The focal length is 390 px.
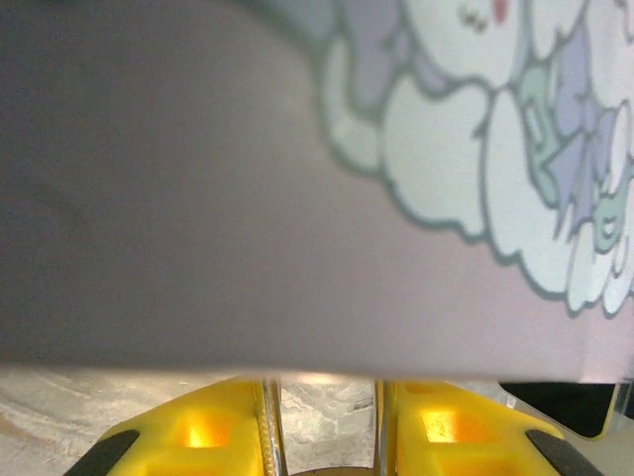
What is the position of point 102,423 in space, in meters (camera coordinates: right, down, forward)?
(-0.052, 0.044, 0.092)

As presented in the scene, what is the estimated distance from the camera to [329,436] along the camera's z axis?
0.16 metres

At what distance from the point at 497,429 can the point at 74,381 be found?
0.09m

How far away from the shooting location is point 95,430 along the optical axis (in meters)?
0.09

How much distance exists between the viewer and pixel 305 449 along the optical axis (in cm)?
15.0

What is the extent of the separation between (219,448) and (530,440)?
0.05m

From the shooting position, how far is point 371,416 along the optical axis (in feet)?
0.59

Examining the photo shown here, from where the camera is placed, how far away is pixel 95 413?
9.0cm

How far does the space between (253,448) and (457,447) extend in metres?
0.03

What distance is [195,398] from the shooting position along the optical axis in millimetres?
73

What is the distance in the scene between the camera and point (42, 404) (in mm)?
82

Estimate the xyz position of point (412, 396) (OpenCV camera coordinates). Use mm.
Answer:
(17, 29, 72)

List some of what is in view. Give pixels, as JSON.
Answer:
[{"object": "tin", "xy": [298, 178]}]

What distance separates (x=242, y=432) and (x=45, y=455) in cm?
5.6

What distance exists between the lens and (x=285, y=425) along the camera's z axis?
5.45 inches
